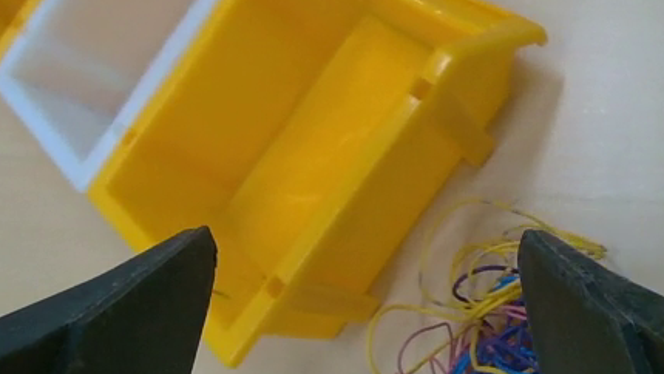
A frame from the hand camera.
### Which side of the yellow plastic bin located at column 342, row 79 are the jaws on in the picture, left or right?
right

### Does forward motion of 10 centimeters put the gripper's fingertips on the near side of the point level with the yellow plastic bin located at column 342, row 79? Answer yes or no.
yes

